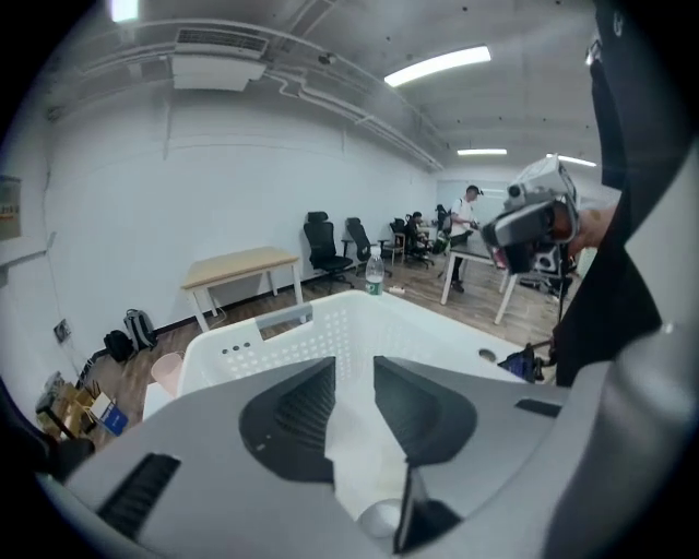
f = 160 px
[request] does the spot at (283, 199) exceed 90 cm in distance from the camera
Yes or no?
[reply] yes
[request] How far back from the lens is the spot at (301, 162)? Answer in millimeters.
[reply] 2067 mm
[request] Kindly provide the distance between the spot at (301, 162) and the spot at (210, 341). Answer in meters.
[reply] 2.664 m
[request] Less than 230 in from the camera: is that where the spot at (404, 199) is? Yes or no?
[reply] yes
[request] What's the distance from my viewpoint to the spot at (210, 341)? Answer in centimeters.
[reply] 15.7 cm
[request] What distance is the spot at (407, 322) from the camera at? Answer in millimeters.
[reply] 203 mm
